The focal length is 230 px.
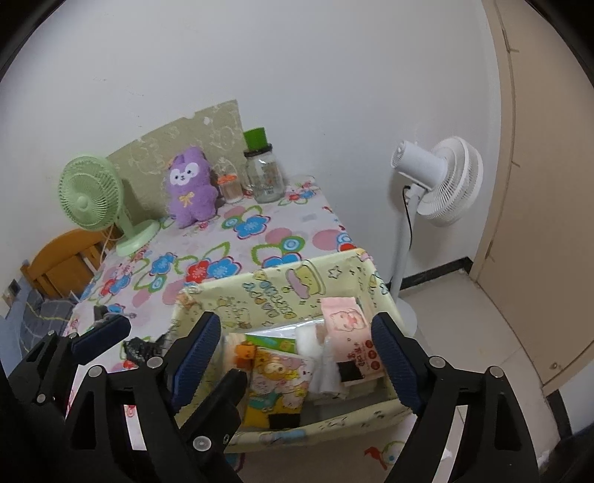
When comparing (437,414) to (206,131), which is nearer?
(437,414)

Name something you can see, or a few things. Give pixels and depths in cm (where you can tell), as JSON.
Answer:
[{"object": "purple plush rabbit", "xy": [191, 188], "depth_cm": 53.6}, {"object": "yellow cartoon-print fabric box", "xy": [282, 286], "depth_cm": 22.7}, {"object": "wooden chair", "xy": [59, 264]}, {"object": "white floor fan", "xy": [438, 182], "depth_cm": 53.3}]

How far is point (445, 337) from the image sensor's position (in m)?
0.889

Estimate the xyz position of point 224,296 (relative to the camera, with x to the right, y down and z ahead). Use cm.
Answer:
(-7.3, 4.3, 22.5)

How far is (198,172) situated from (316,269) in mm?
485

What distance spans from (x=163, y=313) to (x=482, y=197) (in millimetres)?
1267

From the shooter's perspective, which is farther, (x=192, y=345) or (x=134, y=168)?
(x=134, y=168)

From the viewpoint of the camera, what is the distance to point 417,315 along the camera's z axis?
3.384 ft

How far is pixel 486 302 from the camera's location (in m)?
0.935

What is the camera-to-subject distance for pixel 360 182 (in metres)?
0.726

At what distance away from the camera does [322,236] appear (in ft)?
1.359

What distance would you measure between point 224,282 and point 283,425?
0.148m

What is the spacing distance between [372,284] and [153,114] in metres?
0.714

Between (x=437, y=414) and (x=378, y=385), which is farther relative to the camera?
(x=378, y=385)

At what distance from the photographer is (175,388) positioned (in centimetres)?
6.3

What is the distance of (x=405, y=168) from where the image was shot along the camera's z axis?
543mm

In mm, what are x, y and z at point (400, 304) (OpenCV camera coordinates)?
(527, 247, 1043)

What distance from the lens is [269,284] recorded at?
0.733 ft
